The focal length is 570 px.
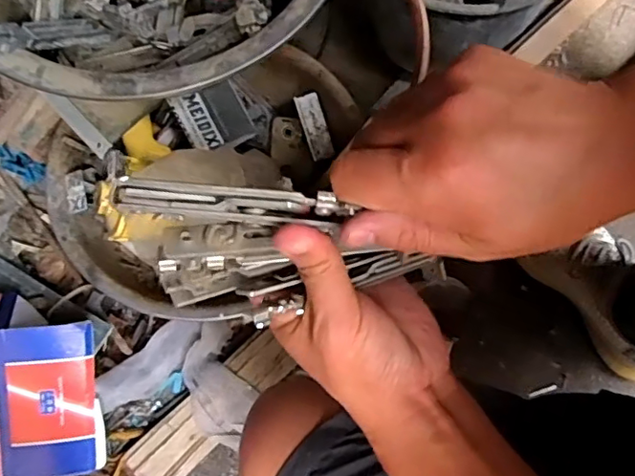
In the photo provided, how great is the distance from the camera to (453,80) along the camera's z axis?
257mm

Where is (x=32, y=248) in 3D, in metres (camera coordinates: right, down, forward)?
(-0.370, 0.013, 0.747)

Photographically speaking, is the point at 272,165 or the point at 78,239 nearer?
the point at 78,239

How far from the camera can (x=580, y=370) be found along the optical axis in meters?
0.763

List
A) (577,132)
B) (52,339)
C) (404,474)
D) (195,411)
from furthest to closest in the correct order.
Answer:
(195,411)
(52,339)
(404,474)
(577,132)

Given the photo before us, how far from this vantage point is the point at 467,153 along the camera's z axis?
0.246 m

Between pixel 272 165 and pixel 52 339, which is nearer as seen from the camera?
pixel 52 339

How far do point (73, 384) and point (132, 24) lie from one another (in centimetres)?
39.9

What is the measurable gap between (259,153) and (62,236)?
257 mm

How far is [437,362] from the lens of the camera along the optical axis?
332 mm

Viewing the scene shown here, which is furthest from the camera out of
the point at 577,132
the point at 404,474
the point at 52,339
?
the point at 52,339

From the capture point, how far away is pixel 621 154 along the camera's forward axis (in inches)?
10.06

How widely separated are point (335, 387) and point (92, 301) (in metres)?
0.494

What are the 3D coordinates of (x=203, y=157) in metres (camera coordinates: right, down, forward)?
(-0.125, -0.088, 0.628)

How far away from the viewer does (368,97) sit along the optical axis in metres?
0.883

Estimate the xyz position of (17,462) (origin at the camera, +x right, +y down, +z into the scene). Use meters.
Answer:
(-0.338, 0.253, 0.646)

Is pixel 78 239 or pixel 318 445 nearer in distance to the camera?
pixel 318 445

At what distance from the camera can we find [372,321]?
0.310m

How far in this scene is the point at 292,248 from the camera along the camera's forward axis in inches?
11.64

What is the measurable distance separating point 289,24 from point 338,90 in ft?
0.828

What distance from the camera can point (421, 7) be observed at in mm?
643

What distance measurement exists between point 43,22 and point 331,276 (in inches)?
14.71

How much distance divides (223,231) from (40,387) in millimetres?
447
